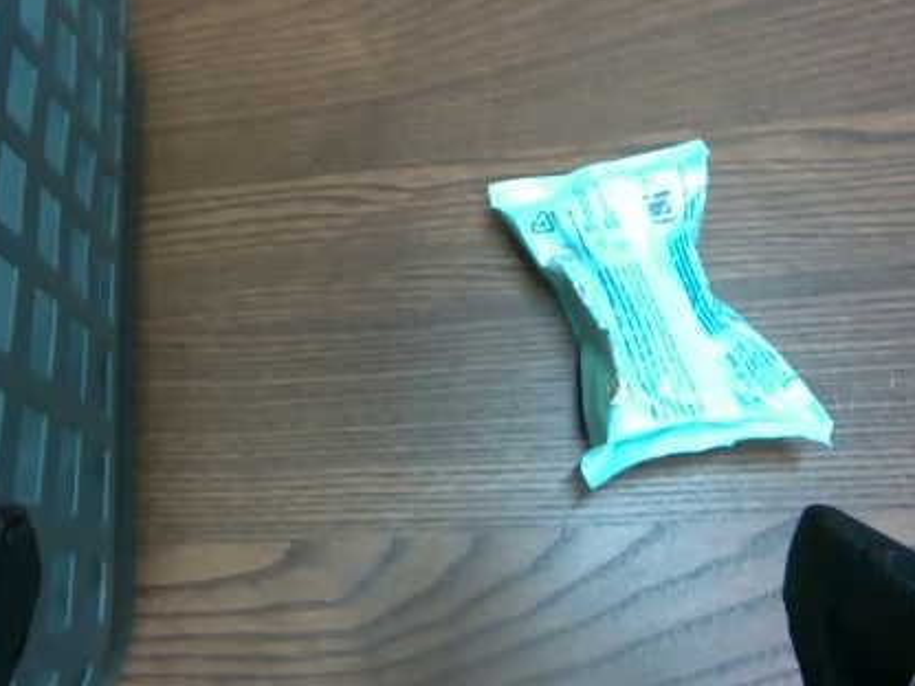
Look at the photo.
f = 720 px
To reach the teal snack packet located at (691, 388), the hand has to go right.
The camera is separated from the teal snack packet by 23.5 cm.
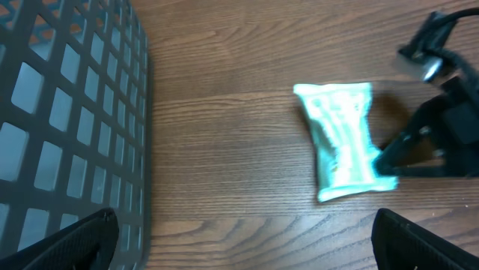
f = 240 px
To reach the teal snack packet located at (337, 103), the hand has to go right.
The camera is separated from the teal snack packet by 26.4 cm.
